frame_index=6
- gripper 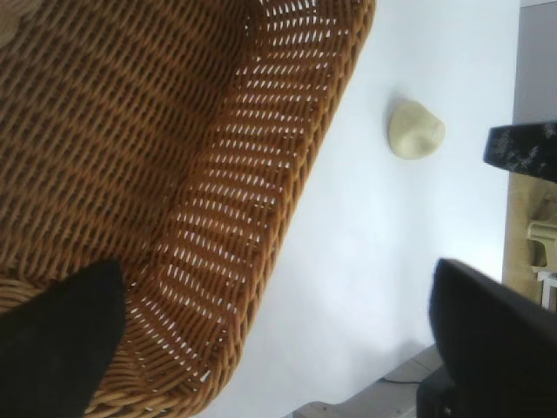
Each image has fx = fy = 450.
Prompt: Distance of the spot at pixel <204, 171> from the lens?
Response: Roughly 11.3 inches

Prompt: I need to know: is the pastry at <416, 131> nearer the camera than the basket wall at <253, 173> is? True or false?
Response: False

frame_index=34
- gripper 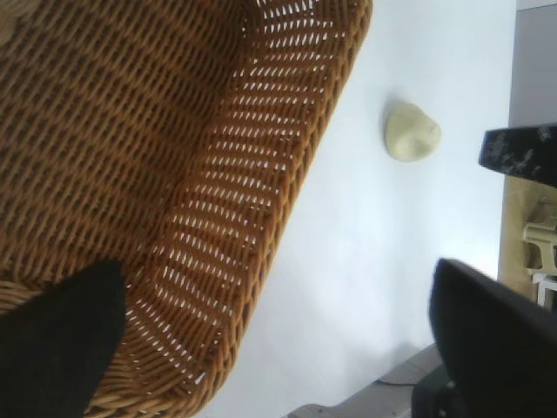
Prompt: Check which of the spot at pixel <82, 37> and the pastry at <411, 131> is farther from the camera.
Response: The pastry at <411, 131>

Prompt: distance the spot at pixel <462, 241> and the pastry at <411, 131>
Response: Roughly 8.9 inches

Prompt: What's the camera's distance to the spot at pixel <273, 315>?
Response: Roughly 15.3 inches

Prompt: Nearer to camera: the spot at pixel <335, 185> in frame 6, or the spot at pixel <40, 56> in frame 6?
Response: The spot at pixel <40, 56> in frame 6

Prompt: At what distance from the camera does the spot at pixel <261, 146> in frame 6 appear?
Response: Roughly 10.6 inches

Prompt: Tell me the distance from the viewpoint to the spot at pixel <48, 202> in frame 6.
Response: Roughly 9.4 inches

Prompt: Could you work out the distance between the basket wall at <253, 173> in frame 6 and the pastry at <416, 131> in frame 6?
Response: Roughly 9.0 inches

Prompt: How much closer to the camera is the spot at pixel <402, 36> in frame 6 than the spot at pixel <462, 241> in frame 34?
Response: 5.9 inches

